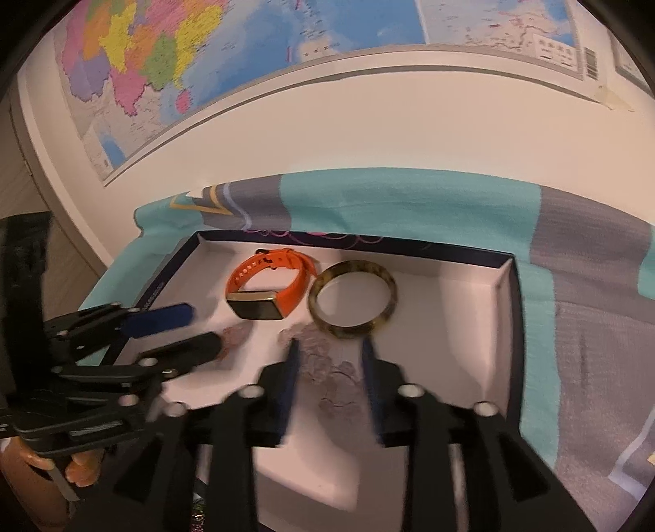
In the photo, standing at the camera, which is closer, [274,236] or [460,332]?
[460,332]

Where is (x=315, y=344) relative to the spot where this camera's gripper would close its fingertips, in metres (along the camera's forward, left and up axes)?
(0.028, 0.010, -0.003)

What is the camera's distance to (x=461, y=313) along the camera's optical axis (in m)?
0.14

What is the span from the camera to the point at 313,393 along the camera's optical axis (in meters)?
0.14

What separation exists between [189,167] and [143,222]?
228 mm

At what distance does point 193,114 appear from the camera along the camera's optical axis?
227 mm

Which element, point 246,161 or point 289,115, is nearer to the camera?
point 289,115

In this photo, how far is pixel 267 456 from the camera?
0.12 metres

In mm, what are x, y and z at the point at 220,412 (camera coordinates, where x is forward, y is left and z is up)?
(66, 34, -41)

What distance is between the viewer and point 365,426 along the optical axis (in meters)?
0.12

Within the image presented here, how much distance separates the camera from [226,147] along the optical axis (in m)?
0.26

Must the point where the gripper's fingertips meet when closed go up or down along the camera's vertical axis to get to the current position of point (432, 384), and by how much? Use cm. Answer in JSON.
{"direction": "down", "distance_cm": 2.0}

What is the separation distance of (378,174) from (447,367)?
170 mm

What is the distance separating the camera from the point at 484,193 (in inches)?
6.74

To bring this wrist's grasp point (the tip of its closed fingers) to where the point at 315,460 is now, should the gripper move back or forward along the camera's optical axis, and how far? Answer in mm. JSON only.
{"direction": "back", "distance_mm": 19}

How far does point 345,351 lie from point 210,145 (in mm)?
292

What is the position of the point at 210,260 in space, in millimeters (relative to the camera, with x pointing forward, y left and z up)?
(255, 132, 25)

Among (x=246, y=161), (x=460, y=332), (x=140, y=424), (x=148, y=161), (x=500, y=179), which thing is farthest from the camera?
(x=148, y=161)

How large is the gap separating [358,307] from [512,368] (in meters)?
0.11

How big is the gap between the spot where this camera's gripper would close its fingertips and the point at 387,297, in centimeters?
6.1

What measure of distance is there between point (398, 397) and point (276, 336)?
0.366 feet

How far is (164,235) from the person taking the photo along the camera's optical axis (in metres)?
0.37

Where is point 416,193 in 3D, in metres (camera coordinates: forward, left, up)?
(0.199, -0.076, 0.077)

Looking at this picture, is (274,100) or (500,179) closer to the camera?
(500,179)

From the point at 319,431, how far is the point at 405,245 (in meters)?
0.13

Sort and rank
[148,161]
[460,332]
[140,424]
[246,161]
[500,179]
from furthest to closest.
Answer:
[148,161], [246,161], [500,179], [460,332], [140,424]

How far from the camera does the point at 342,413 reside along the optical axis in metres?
0.13
